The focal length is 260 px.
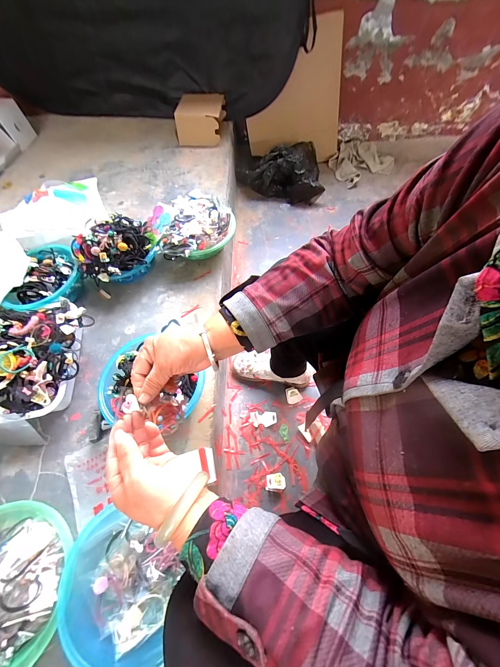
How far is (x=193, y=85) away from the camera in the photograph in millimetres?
1202

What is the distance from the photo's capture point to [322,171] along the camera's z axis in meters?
1.341

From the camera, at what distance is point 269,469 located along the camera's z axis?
0.701 m

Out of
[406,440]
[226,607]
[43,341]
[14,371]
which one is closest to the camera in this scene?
[406,440]

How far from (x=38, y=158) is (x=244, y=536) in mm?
1683

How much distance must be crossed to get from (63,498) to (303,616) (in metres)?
0.548

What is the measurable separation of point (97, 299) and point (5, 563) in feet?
1.943

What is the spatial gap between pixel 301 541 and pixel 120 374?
0.503 meters

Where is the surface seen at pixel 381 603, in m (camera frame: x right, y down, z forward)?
(0.107, 0.221, 0.212)

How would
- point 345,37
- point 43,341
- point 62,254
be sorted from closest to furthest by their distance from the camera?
point 43,341, point 62,254, point 345,37

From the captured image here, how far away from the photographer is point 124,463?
26.7 centimetres

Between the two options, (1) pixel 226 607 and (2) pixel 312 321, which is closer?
(1) pixel 226 607

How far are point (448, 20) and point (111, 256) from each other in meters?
1.603

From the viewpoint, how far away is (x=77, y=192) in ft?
2.907

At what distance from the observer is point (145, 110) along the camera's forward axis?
1321mm

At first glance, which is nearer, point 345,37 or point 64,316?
point 64,316

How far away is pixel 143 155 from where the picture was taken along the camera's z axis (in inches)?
45.65

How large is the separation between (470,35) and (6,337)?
1974 millimetres

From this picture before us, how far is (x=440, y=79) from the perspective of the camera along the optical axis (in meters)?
1.206

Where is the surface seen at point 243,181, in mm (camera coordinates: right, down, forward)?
(-31, -725, 1262)

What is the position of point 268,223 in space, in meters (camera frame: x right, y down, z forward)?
(0.084, -0.487, 1.173)

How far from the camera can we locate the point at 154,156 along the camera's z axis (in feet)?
3.816

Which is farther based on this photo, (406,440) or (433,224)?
(433,224)
